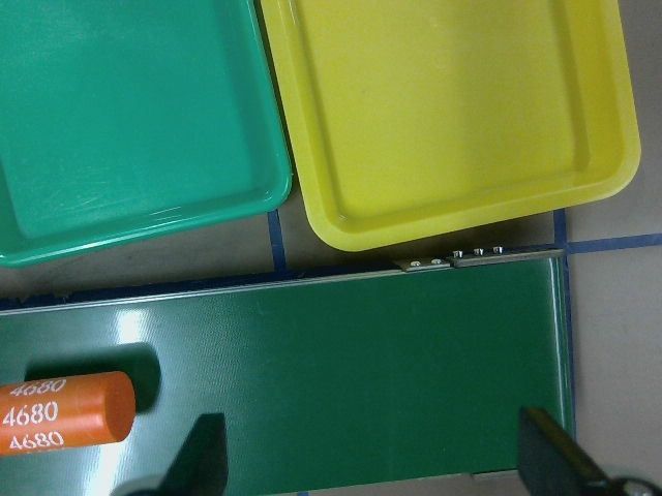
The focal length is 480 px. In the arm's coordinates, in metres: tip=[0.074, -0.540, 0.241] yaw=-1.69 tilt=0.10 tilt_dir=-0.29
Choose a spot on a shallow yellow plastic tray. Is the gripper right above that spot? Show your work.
Shallow yellow plastic tray: at (442, 116)
Spot straight below the gripper: (347, 327)
Offset right in the picture: about 0.084 m
Offset up in the picture: about 0.160 m
Picture right, in the arm's axes = (cos(yaw), sin(yaw)) = (cos(-1.69), sin(-1.69)) = (-0.119, -0.993)
Picture up, in the arm's axes = (-sin(yaw), cos(yaw)) = (0.993, -0.119)
Move = offset right * picture right + offset up * picture up = 0.084 * (-0.119, -0.993) + 0.160 * (0.993, -0.119) = (0.149, -0.102) m
Goal = tip + move = (0.074, -0.540) + (0.149, -0.102) = (0.223, -0.642) m
Distance to move = sqrt(0.149^2 + (-0.102)^2) = 0.181 m
Lined up (within 0.02 m)? 0.181 >= 0.02, so no
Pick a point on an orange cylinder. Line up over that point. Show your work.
Orange cylinder: at (77, 410)
Spot straight below the gripper: (347, 327)
Offset right in the picture: about -0.179 m
Offset up in the picture: about -0.047 m
Picture right, in the arm's axes = (cos(yaw), sin(yaw)) = (cos(-1.69), sin(-1.69)) = (-0.119, -0.993)
Picture up, in the arm's axes = (-sin(yaw), cos(yaw)) = (0.993, -0.119)
Move = offset right * picture right + offset up * picture up = -0.179 * (-0.119, -0.993) + (-0.047) * (0.993, -0.119) = (-0.025, 0.183) m
Goal = tip + move = (0.074, -0.540) + (-0.025, 0.183) = (0.049, -0.357) m
Distance to move = sqrt((-0.025)^2 + 0.183^2) = 0.185 m
Already lined up (within 0.02 m)? 0.185 >= 0.02, so no
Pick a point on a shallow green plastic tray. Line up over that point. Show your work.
Shallow green plastic tray: at (141, 131)
Spot straight below the gripper: (347, 327)
Offset right in the picture: about -0.159 m
Offset up in the picture: about 0.153 m
Picture right, in the arm's axes = (cos(yaw), sin(yaw)) = (cos(-1.69), sin(-1.69)) = (-0.119, -0.993)
Picture up, in the arm's axes = (-sin(yaw), cos(yaw)) = (0.993, -0.119)
Move = offset right * picture right + offset up * picture up = -0.159 * (-0.119, -0.993) + 0.153 * (0.993, -0.119) = (0.171, 0.140) m
Goal = tip + move = (0.074, -0.540) + (0.171, 0.140) = (0.245, -0.400) m
Distance to move = sqrt(0.171^2 + 0.140^2) = 0.221 m
Already lined up (within 0.02 m)? 0.221 >= 0.02, so no
